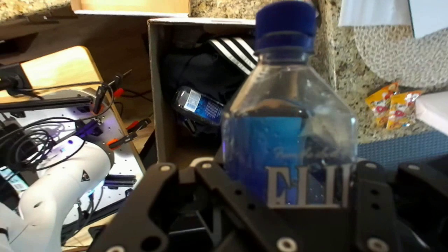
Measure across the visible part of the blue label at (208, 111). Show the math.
Physical span ≈ 4.9 cm
Endpoints: (205, 118), (214, 101)
Apparent span = √((214 − 205)² + (118 − 101)²) = 19 px
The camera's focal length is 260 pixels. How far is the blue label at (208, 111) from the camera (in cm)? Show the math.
Depth = focal length × physical span ÷ apparent span = 260 × 4.9 ÷ 19 = 67.1 cm
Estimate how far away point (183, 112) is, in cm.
64.3
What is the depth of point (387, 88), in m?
0.720
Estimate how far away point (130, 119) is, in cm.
170.5
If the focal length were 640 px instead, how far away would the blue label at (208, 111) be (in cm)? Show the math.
Depth = focal length × physical span ÷ apparent span = 640 × 4.9 ÷ 19 = 165.1 cm
